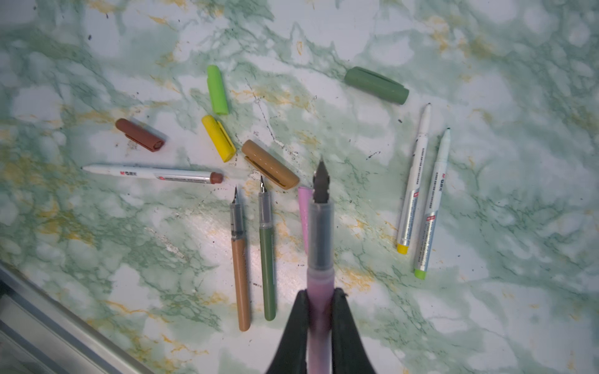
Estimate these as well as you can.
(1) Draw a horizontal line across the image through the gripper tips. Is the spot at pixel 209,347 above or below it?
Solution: In the image, the spot at pixel 209,347 is below the gripper tips.
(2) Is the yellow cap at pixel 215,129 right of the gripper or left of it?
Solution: Looks like left.
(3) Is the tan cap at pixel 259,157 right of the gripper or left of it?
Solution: Looks like left.
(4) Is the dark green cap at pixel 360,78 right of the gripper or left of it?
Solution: Looks like right.
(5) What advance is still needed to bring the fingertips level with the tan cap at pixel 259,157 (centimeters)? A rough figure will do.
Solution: About 11 cm.
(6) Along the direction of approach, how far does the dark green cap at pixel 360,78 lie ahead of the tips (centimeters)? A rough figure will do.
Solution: Roughly 14 cm ahead of the tips.
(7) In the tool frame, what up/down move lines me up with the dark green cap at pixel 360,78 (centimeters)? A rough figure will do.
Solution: Move the gripper 8 cm up.
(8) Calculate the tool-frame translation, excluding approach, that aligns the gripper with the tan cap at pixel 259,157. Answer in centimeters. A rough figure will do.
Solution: It's 5 cm left and 2 cm up.
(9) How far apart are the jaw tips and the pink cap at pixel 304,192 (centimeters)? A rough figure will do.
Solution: Approximately 10 cm.
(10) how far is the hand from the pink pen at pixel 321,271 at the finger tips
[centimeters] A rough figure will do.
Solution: It's 2 cm.
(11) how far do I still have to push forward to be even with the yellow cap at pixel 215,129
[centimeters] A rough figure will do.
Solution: Still 13 cm.
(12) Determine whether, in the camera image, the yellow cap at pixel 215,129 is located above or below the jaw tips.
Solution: The yellow cap at pixel 215,129 appears above the jaw tips in the camera image.
